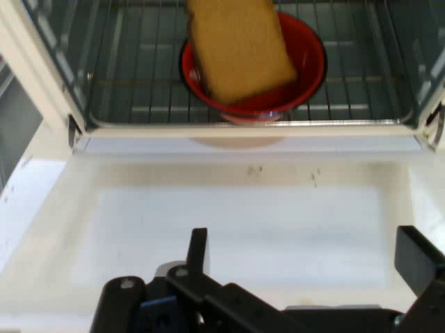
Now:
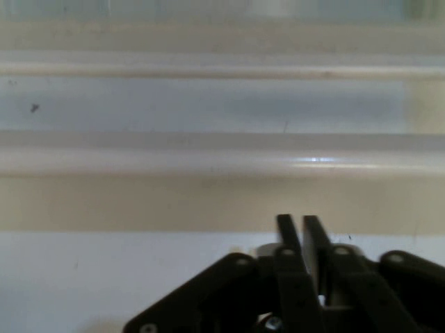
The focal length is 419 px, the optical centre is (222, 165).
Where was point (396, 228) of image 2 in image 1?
out of view
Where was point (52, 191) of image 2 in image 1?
out of view
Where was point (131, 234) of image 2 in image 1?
out of view
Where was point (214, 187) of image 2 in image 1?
out of view
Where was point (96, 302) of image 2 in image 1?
out of view
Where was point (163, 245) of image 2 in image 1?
out of view
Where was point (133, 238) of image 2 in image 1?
out of view
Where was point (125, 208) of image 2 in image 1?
out of view
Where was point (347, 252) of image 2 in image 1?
on the gripper
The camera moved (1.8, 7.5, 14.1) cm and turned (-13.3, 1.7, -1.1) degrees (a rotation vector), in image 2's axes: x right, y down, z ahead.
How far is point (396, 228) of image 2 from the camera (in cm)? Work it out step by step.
Same point in image 1: out of view, so can't triangulate
Depth ≈ 29.7 cm
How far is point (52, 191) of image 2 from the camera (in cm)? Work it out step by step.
Same point in image 1: out of view, so can't triangulate
Depth ≈ 30.3 cm
